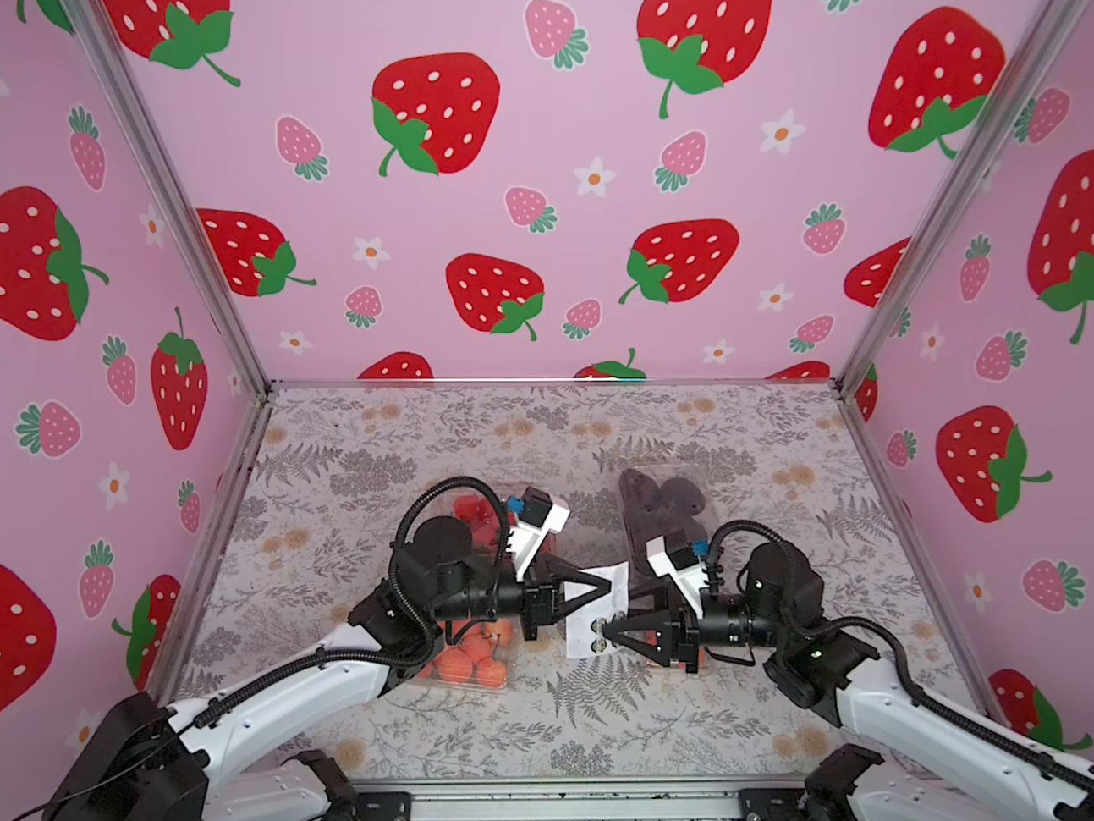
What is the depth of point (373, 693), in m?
0.568
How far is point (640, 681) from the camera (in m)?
0.869
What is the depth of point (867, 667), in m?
0.589
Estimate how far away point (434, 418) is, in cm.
118.5
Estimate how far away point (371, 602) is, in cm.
63.4
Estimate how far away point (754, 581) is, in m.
0.624
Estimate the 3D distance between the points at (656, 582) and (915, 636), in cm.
48.4
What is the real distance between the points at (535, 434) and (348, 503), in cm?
36.0
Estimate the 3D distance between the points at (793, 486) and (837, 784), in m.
0.536
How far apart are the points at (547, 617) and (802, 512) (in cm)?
59.9
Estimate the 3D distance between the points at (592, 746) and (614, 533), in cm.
32.9
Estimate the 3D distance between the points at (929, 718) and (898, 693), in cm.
3.3
